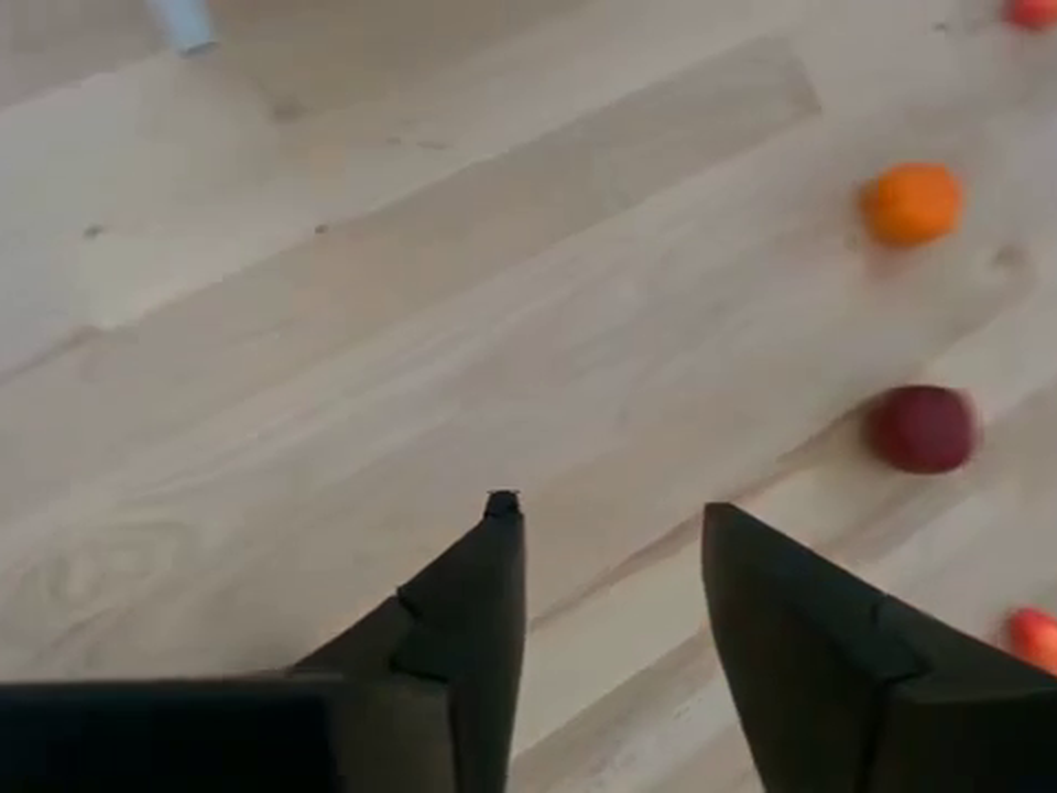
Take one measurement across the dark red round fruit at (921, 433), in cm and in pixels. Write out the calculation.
Actual span: about 4.0 cm
Edges: (921, 386), (921, 472)
Span in pixels = 472 - 386 = 86 px
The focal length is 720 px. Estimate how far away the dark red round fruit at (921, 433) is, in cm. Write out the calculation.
Distance from the camera = focal length * actual span / span in pixels = 720 * 4.0 / 86 = 33.5 cm
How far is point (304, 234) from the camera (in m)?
0.291
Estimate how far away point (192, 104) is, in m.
0.283
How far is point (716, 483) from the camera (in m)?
0.332
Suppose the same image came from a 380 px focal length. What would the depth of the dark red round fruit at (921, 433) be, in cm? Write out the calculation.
Distance from the camera = focal length * actual span / span in pixels = 380 * 4.0 / 86 = 17.7 cm
